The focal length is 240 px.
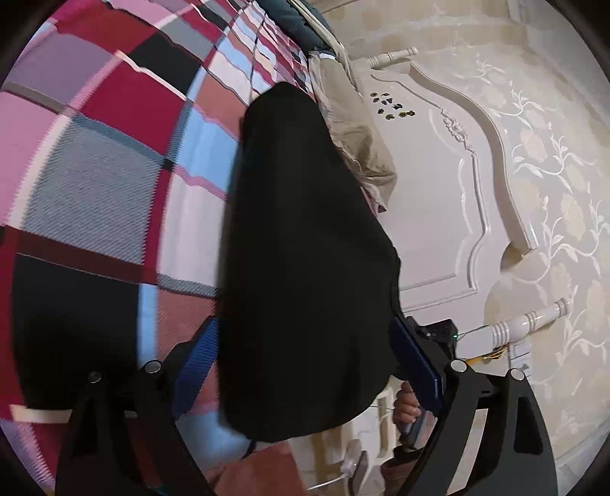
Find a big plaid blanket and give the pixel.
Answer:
[114,160]

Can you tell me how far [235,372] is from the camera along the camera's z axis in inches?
4.45

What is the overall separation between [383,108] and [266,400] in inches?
47.18

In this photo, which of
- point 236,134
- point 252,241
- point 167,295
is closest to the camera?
point 167,295

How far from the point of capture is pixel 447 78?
792mm

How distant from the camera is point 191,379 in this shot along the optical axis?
0.248 feet

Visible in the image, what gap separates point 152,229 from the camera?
0.10 m

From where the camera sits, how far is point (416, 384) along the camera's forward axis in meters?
0.08

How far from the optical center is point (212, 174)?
0.471ft

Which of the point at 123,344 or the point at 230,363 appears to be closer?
the point at 123,344

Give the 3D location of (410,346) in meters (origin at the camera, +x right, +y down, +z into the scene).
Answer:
(0.046, 0.040, 0.089)

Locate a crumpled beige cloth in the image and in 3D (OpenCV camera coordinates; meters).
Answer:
(358, 153), at (0.138, -0.262, 0.557)

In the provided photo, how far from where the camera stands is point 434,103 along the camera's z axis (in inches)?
31.72

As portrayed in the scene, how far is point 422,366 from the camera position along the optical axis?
0.251ft

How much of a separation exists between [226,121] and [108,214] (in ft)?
0.44

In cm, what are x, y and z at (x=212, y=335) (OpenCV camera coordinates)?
(-4.6, 4.1, 10.5)

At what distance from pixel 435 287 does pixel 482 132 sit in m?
0.70

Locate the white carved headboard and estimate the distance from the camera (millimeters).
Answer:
[438,198], 712 millimeters

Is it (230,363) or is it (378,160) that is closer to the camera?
(230,363)

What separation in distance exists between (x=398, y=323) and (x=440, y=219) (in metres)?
0.74
